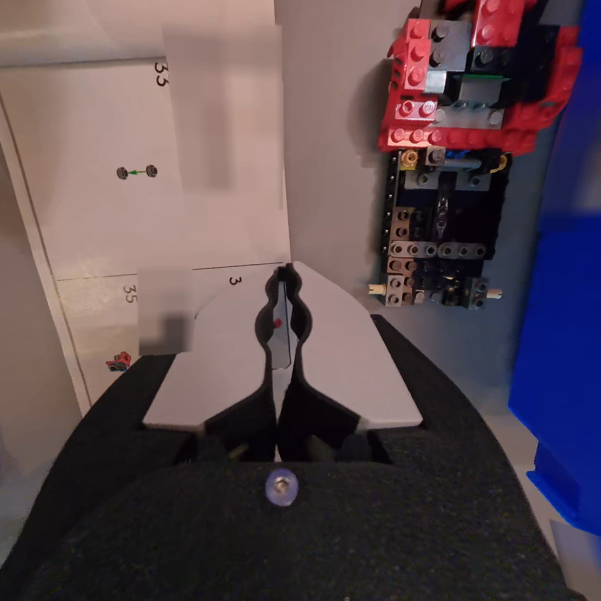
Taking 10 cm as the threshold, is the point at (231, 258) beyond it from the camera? Yes
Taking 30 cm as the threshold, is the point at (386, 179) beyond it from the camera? No
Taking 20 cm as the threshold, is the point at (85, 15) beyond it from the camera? No
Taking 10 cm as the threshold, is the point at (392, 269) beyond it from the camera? Yes
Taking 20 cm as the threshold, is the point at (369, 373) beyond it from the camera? No
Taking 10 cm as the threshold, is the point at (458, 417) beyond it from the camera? No
